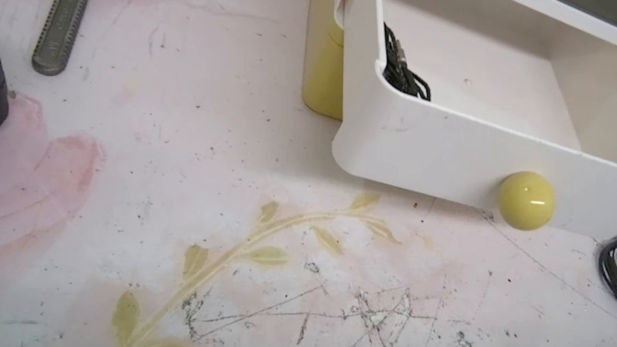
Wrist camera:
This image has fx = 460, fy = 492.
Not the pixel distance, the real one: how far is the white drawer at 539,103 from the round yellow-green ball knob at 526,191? Approximately 0.140 m.
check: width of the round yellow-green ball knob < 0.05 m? yes
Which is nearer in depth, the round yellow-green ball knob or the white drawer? The round yellow-green ball knob, I think.
